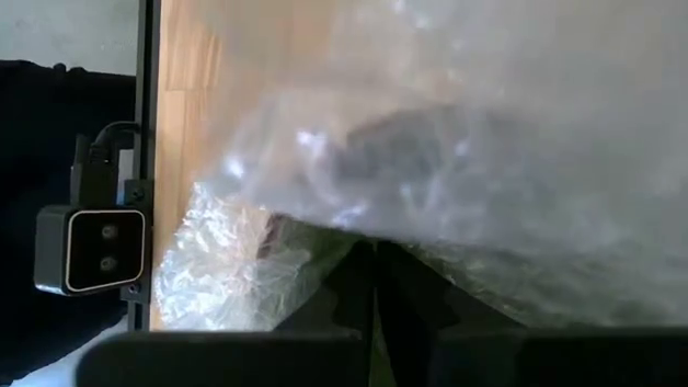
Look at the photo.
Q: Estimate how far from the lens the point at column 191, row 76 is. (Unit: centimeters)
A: 21.6 centimeters
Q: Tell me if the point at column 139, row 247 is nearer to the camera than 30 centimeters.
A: yep
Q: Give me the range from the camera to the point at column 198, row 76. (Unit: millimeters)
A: 214 millimeters
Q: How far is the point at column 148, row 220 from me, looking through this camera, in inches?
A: 8.7 inches
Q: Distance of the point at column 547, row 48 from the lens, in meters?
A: 0.153 meters
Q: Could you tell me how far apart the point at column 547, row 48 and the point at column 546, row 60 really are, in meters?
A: 0.005 meters
